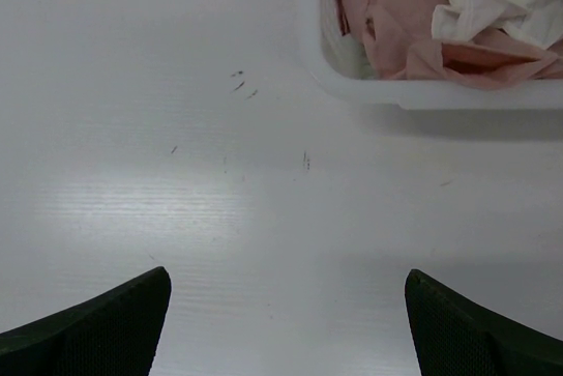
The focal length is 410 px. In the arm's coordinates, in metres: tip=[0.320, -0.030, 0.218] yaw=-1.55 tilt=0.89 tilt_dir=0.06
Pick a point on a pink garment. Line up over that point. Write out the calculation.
Pink garment: at (386, 12)
Spot straight below the gripper: (309, 252)
Error right in the image ≈ 0.054 m
Error up in the image ≈ 0.164 m
Image right, in the arm's axes = (cos(yaw), sin(yaw)) = (cos(-1.55), sin(-1.55)) = (0.021, -1.000)
Image up, in the arm's axes = (-sin(yaw), cos(yaw)) = (1.000, 0.021)
Move = error right × image right + error up × image up = 0.054 × (0.021, -1.000) + 0.164 × (1.000, 0.021) = (0.165, -0.051) m
Goal = tip + move = (0.320, -0.030) + (0.165, -0.051) = (0.485, -0.081) m
Length of the move = √(0.165² + (-0.051)²) = 0.173 m
Lined up before the move (within 0.02 m)? 0.173 ≥ 0.02, so no
